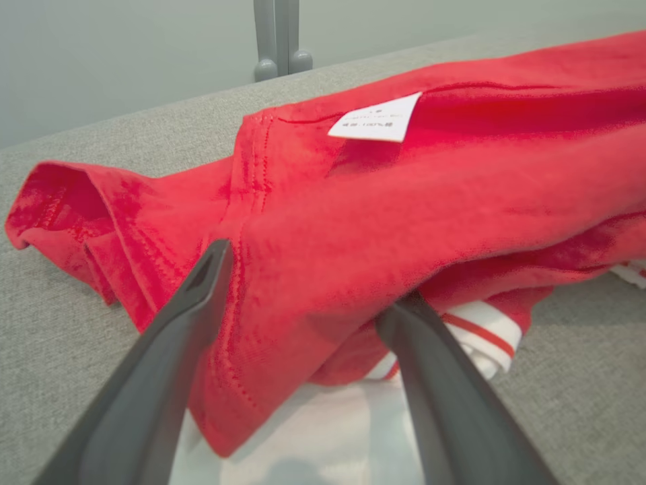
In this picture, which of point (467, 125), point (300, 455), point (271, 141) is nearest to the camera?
point (300, 455)

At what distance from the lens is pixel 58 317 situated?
131 millimetres

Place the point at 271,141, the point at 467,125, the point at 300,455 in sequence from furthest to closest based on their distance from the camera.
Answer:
the point at 271,141, the point at 467,125, the point at 300,455

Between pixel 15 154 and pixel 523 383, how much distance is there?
32.0 cm

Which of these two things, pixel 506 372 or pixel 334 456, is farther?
pixel 506 372

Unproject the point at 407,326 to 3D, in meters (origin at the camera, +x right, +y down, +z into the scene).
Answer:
(0.019, 0.019, 0.080)

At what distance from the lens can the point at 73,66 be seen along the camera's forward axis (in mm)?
392

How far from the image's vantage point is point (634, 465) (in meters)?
0.12

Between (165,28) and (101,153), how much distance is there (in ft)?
1.02

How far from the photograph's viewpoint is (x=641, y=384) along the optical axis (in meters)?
0.14

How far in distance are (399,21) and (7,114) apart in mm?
626

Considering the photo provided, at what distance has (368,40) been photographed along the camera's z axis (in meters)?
0.56

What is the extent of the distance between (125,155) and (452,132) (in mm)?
191

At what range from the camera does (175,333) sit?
69 mm

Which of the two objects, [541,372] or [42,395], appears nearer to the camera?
[42,395]

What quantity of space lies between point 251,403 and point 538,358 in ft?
0.38

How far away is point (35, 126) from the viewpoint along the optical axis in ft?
1.38

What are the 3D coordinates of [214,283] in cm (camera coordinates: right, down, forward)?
(-2.8, 1.1, 8.3)

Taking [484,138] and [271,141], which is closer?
[484,138]

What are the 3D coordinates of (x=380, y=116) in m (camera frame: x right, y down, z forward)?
(0.023, -0.052, 0.136)

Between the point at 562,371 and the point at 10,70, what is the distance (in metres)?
0.61

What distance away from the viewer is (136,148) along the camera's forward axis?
205mm

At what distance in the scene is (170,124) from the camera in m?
0.23
